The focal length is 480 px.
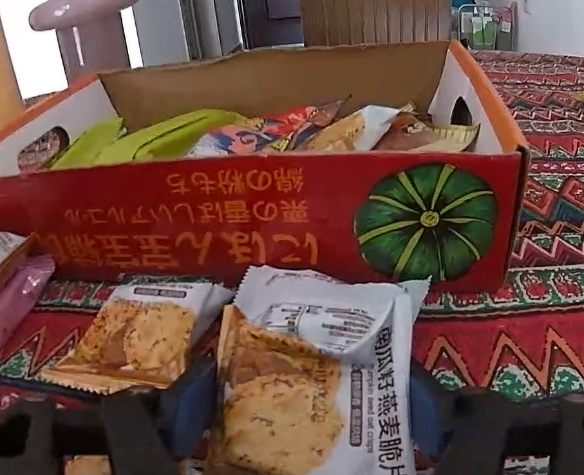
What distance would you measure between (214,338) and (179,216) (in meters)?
0.055

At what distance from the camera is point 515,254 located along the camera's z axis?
0.736 ft

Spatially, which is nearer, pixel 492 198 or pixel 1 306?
pixel 492 198

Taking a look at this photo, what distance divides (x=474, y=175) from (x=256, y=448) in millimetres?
123

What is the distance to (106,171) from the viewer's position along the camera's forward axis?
0.198 m

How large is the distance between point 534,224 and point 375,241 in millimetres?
113

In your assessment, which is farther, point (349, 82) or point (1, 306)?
point (349, 82)

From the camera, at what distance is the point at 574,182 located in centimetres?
27.9

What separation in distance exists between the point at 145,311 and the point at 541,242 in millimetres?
199

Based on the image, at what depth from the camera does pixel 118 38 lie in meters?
0.535

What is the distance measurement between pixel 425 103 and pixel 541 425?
1.106 feet

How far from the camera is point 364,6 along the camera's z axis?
109.5 centimetres

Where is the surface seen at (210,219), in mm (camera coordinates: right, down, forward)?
(-35, -8, 204)

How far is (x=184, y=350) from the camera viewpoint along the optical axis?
6.77 inches

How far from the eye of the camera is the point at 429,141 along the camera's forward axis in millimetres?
243

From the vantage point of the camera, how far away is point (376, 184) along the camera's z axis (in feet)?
0.590

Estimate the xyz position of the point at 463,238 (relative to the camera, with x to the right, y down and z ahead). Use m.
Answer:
(0.070, 0.000, 0.187)

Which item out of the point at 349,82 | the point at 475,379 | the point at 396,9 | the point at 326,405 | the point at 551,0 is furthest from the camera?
the point at 551,0

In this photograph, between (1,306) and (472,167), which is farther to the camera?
(1,306)

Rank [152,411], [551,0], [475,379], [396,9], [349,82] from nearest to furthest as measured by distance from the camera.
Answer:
[152,411]
[475,379]
[349,82]
[396,9]
[551,0]

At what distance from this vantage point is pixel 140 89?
0.414 meters

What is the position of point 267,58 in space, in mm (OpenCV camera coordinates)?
(-21, -147, 376)

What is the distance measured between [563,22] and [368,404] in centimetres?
160.3
